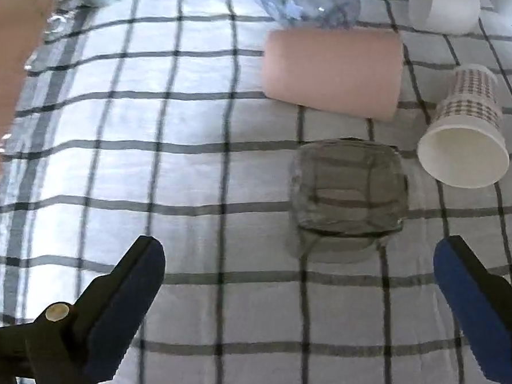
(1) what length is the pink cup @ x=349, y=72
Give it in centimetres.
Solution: 10.6 centimetres
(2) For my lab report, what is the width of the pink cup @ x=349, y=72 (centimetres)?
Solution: 6.5 centimetres
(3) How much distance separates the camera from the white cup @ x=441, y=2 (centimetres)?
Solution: 31.4 centimetres
